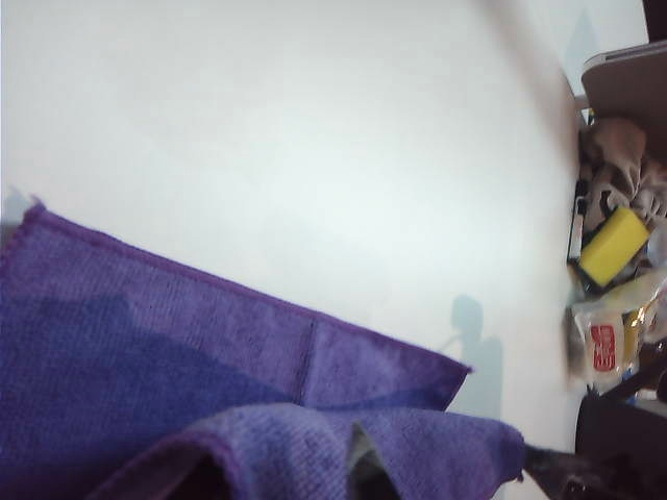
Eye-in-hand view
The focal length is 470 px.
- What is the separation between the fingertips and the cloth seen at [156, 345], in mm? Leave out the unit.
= 96
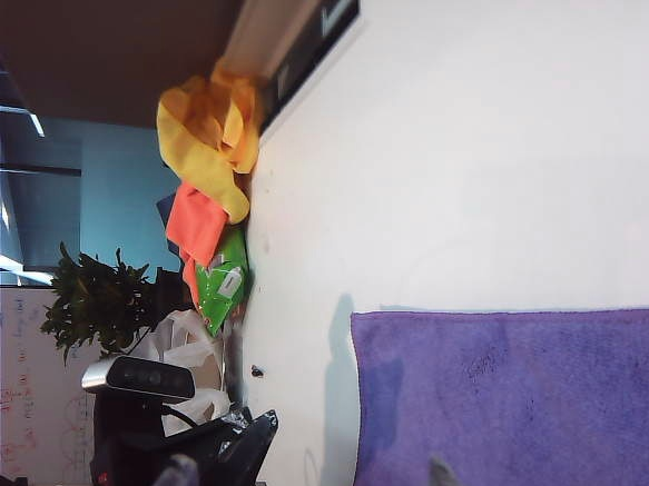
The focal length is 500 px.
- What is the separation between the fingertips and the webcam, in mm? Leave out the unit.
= 289
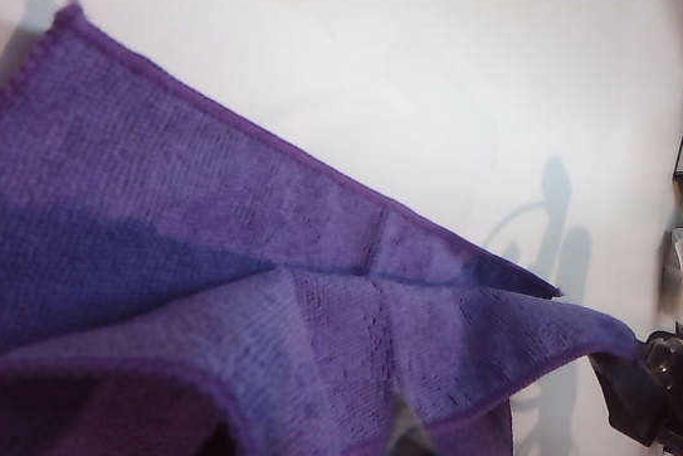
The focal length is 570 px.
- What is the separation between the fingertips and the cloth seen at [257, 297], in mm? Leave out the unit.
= 75
